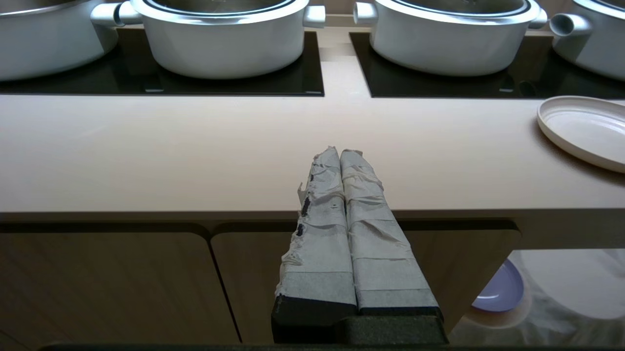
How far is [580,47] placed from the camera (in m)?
0.666

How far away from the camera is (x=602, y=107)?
536 millimetres

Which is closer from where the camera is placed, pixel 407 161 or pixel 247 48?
pixel 407 161

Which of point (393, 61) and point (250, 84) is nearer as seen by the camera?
point (250, 84)

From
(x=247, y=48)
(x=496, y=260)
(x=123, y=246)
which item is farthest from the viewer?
(x=247, y=48)

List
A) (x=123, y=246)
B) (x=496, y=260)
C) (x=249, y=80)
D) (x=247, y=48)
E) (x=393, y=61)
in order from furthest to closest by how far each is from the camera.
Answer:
(x=393, y=61) > (x=249, y=80) > (x=247, y=48) > (x=496, y=260) > (x=123, y=246)

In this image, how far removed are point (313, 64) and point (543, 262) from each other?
0.754 meters

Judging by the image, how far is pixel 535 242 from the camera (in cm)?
42.9

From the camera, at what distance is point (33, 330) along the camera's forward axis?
52.7 centimetres

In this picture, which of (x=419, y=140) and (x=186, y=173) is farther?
(x=419, y=140)

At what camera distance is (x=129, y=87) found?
1.900 ft

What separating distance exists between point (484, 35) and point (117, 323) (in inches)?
31.58

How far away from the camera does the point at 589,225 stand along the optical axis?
0.402m

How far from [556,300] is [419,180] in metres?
0.607

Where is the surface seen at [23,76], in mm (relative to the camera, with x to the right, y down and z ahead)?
(-528, -191, 579)

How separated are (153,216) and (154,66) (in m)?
0.416

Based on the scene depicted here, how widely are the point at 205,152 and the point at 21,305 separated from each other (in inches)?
14.49

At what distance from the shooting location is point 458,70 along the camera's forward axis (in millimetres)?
616

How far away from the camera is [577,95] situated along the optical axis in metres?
0.602

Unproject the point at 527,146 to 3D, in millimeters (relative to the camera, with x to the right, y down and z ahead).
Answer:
(319, -52, 473)

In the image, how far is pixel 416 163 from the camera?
1.429ft

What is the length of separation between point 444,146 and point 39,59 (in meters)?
0.714

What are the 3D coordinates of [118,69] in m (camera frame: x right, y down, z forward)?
(-0.391, -0.224, 0.635)
